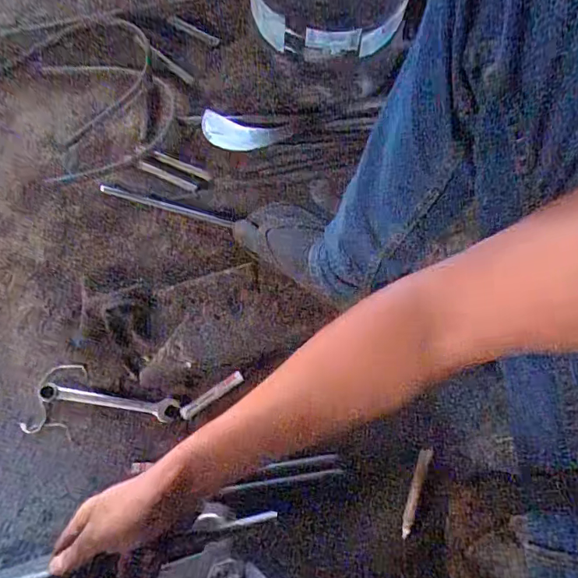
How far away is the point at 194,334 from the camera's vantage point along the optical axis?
66.9cm

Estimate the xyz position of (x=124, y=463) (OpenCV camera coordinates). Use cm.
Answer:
(-22.9, 24.2, 66.5)

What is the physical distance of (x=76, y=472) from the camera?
661 millimetres

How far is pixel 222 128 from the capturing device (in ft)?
2.706

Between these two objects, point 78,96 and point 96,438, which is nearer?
point 96,438

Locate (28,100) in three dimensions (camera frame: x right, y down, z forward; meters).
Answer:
(-0.467, -0.338, 0.858)

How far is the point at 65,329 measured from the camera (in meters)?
0.715

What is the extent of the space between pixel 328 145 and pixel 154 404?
1.633ft

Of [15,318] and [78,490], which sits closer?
[78,490]

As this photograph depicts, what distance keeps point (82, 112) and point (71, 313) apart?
1.303 feet

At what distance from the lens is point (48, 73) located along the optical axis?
858 mm

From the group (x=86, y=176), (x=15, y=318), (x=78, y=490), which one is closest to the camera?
(x=78, y=490)

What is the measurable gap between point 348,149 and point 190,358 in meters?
0.438

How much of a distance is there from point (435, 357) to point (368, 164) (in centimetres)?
19.2

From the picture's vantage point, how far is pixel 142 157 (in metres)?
0.821

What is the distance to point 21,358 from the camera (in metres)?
0.700

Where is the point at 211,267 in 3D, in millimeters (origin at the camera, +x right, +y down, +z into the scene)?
(-118, -33, 728)

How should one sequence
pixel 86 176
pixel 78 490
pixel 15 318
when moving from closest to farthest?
1. pixel 78 490
2. pixel 15 318
3. pixel 86 176

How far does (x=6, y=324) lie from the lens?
0.719 metres

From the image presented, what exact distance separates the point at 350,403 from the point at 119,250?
0.532 meters

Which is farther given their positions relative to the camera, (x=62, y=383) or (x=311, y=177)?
(x=311, y=177)

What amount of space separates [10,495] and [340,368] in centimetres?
54.8

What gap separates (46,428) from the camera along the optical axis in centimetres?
67.5
